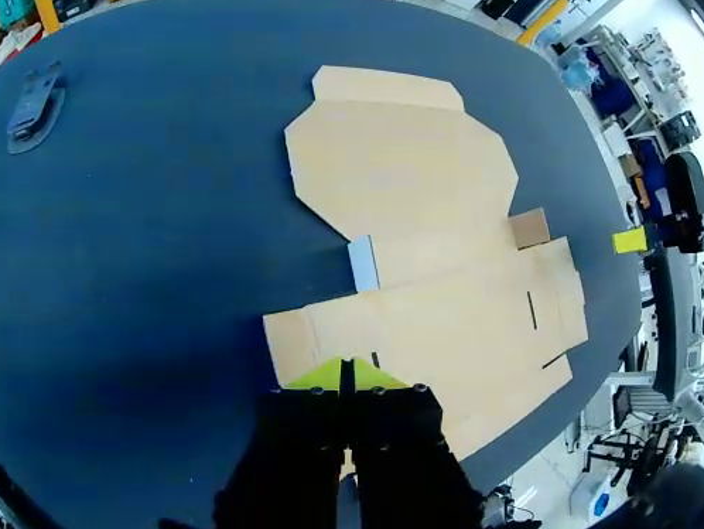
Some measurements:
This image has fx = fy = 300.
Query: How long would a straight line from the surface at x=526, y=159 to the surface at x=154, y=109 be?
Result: 43.3 centimetres
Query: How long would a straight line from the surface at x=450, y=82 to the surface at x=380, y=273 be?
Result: 27.4 centimetres
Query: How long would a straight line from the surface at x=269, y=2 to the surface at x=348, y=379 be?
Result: 41.6 centimetres
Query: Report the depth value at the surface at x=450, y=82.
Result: 31.6 centimetres
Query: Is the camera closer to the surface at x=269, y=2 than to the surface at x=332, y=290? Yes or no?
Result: No
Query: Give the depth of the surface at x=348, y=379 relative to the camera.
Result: 9.2 centimetres
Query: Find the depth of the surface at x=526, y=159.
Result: 33.5 centimetres
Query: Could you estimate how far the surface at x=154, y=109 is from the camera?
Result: 19.4 centimetres
